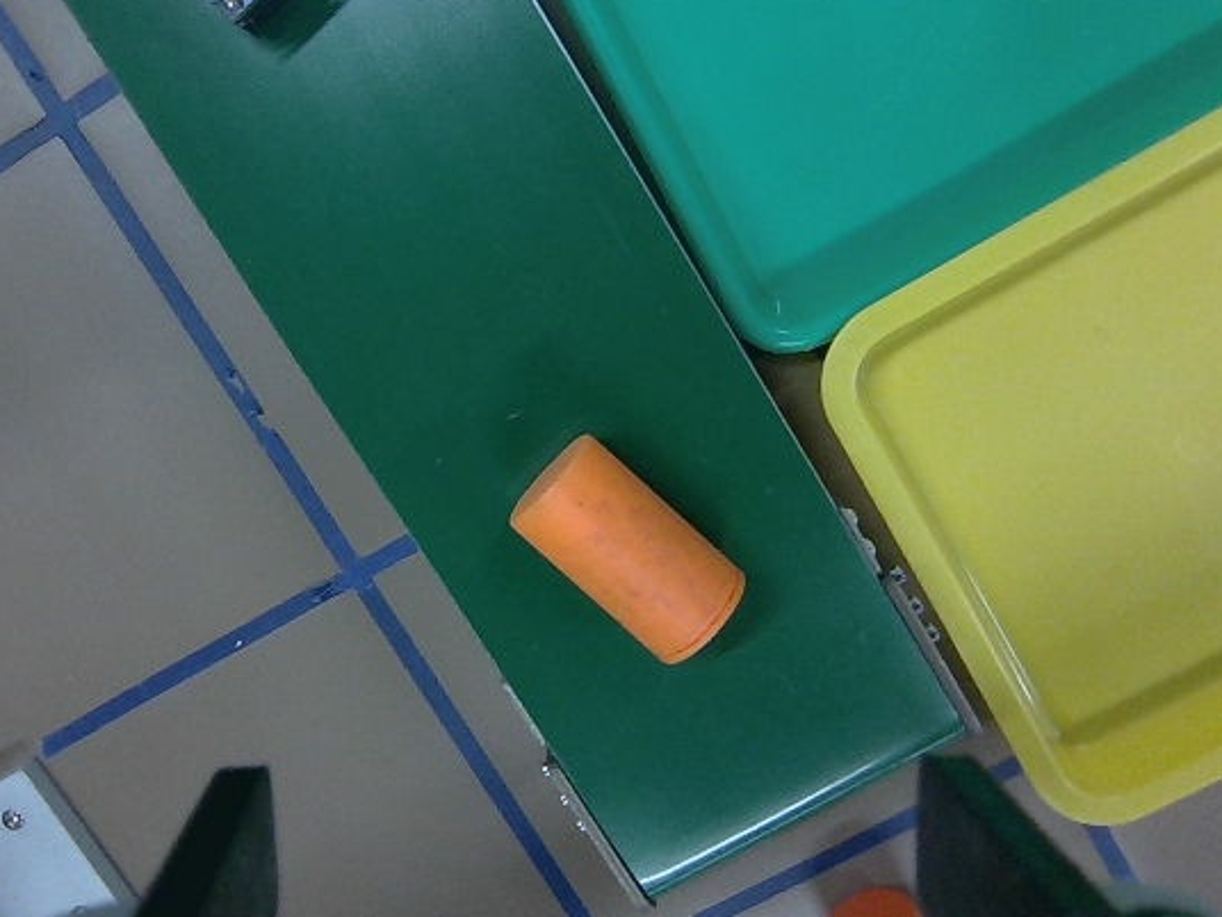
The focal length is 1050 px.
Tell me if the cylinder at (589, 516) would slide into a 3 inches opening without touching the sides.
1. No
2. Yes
2. Yes
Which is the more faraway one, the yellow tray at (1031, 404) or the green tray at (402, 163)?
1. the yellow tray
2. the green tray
1. the yellow tray
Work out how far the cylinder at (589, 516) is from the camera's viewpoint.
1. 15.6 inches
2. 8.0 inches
1. 15.6 inches
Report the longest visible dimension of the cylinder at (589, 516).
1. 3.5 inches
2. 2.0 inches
1. 3.5 inches
